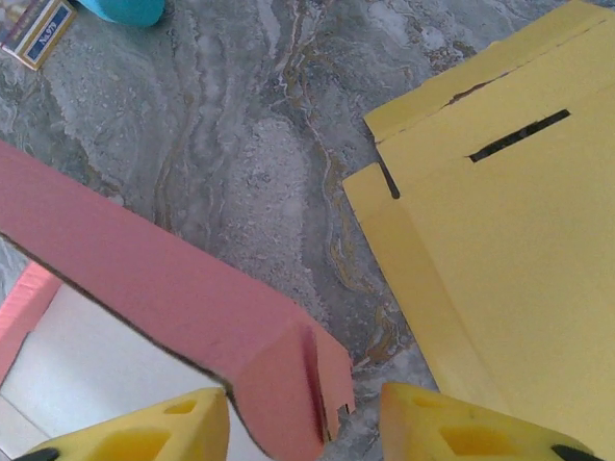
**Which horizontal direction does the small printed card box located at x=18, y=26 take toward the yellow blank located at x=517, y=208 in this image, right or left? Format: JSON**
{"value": "right"}

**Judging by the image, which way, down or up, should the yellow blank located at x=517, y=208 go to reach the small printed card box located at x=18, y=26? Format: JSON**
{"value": "up"}

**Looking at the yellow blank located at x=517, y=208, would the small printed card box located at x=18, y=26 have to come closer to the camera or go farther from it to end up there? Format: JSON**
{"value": "closer"}

